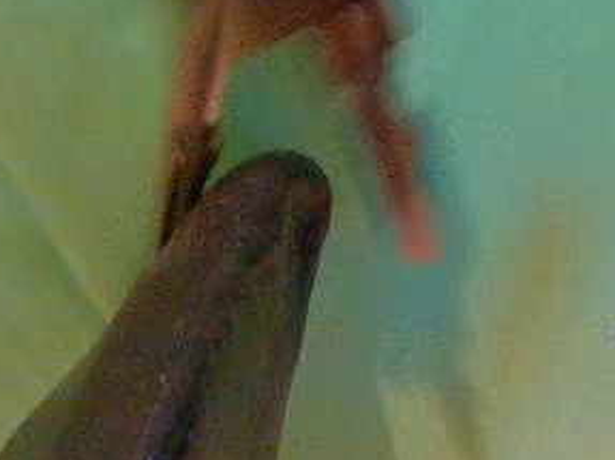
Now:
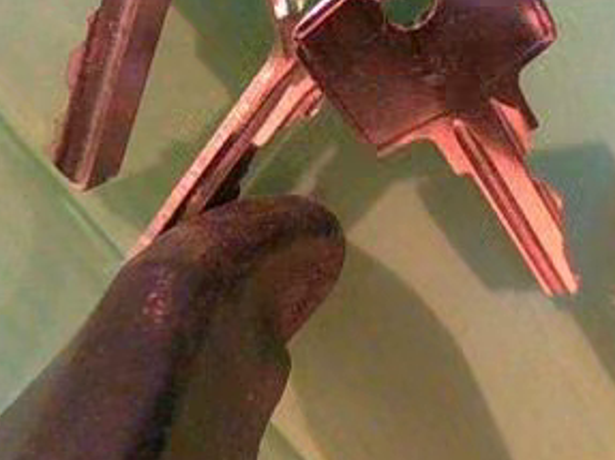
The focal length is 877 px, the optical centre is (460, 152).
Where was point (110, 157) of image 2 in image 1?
moved
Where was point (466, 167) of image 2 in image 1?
moved
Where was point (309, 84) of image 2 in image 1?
moved
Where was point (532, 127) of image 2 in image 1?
moved
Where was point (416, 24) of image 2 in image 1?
moved
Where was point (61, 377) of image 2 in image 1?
on the gripper
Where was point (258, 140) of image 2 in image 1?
moved
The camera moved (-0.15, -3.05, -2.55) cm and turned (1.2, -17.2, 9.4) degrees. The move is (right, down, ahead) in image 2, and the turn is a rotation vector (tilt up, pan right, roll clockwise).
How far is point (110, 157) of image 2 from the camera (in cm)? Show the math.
Match in image 1: it moved, so can't triangulate
Estimated depth ≈ 9.1 cm
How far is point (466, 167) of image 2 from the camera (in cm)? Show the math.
Match in image 1: it moved, so can't triangulate
Estimated depth ≈ 10.6 cm
